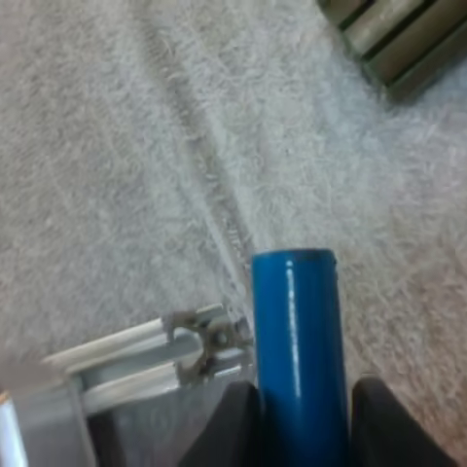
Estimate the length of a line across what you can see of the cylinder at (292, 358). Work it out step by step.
Physical size: about 1.5 cm
Edge pixels: (258, 361), (342, 356)
Size in the image = sqrt((342 - 258)^2 + (361 - 356)^2) = 84 px
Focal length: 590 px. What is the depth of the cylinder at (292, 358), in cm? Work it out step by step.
Distance = focal length * physical size / size in the image = 590 * 1.5 / 84 = 10.5 cm
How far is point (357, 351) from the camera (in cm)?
19.7
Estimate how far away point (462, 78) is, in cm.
18.5
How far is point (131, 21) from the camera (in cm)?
22.8
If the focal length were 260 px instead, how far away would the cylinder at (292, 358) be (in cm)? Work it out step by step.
Distance = focal length * physical size / size in the image = 260 * 1.5 / 84 = 4.6 cm
